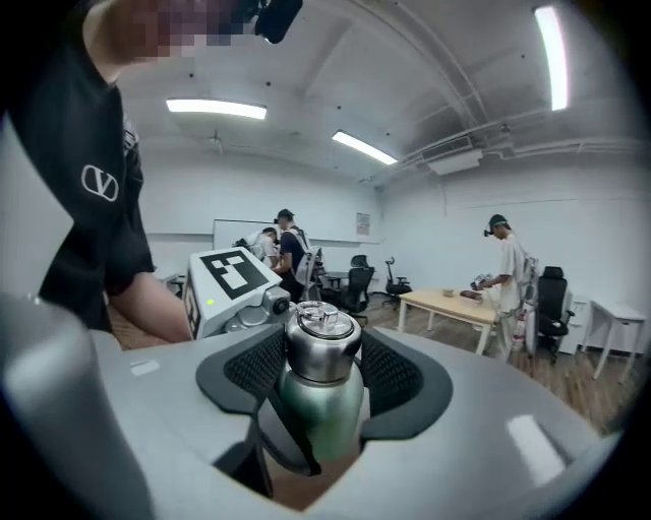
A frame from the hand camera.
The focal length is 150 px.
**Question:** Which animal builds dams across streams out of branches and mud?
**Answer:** Beavers build dams out of branches and mud.

**Question:** What distance is pixel (381, 121) from the camera at?
**Answer:** 2.05 m

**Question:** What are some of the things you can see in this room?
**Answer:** People, office chairs, tables, a metallic container, ceiling lights

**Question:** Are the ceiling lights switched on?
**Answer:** Yes, they are on

**Question:** Does pixel (357, 266) appear deeper in the image than the distant wooden table at (449, 303)?
**Answer:** yes

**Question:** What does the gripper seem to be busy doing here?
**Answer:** Gripping a shiny metal-topped container

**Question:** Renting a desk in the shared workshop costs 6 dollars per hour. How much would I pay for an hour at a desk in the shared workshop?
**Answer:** 6 dollars

